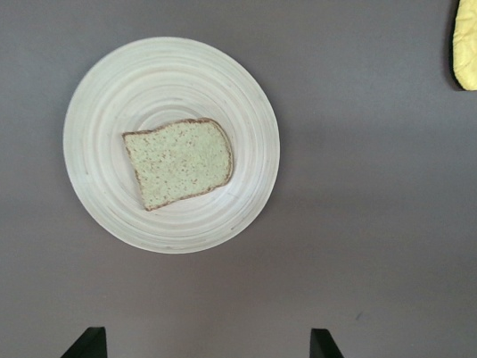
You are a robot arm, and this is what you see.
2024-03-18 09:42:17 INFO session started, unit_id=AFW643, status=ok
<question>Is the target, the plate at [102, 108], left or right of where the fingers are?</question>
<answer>Left.</answer>
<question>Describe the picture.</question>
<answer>A slice of bread sits on a round, pale plate on a plain grey-brown surface, with part of a yellow item at the upper right edge and dark gripper tips at the bottom.</answer>
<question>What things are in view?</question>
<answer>A slice of bread, a round plate, part of a yellow quilted-looking item and two dark gripper tips are in view.</answer>
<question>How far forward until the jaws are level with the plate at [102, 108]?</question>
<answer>0.330 m.</answer>
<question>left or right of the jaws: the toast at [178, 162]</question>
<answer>Left.</answer>
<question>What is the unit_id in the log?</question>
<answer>The unit_id is AFW643.</answer>
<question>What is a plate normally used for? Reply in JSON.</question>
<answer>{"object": "plate", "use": "holding or serving food"}</answer>
